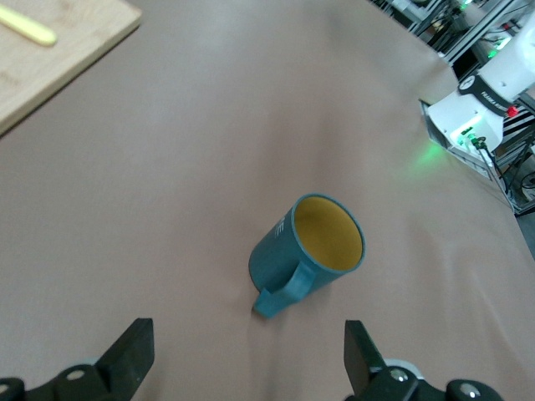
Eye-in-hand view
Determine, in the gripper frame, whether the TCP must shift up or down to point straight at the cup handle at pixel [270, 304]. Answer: It's down in the gripper's frame.
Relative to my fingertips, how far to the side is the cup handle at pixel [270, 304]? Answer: Looks like 10 mm to the right.
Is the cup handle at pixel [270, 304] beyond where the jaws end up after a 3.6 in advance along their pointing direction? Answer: yes
